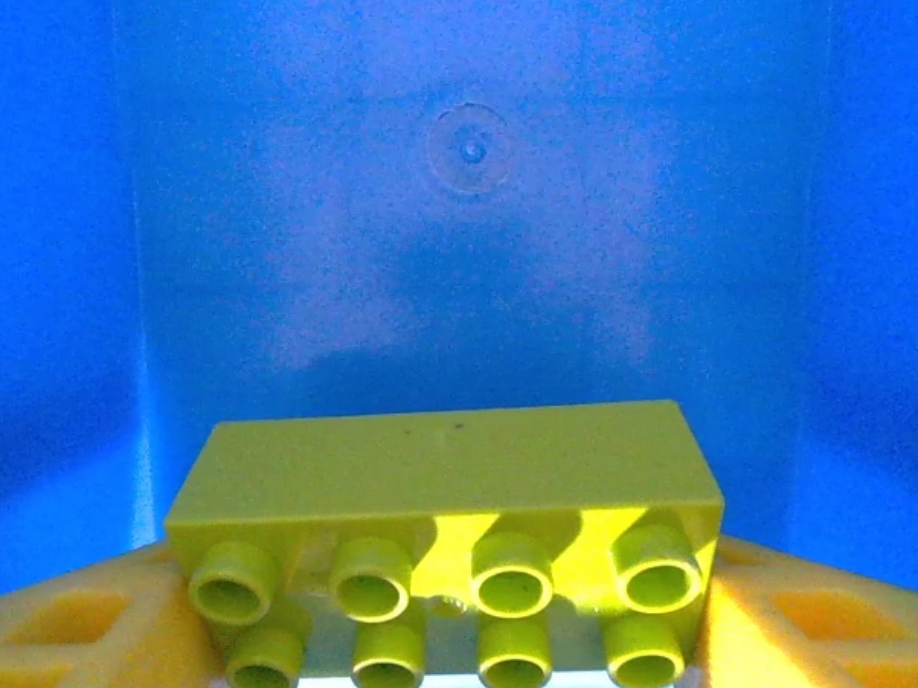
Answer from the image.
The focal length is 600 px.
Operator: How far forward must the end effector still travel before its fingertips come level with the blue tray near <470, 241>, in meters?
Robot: Estimated 0.040m.
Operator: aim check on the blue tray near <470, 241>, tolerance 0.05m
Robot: Yes.
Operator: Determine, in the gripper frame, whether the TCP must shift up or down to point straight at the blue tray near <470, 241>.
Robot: Move up.
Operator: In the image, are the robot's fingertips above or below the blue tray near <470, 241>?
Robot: In the image, the robot's fingertips are below the blue tray near <470, 241>.
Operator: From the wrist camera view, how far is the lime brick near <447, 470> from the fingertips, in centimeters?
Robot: Approximately 2.5cm.
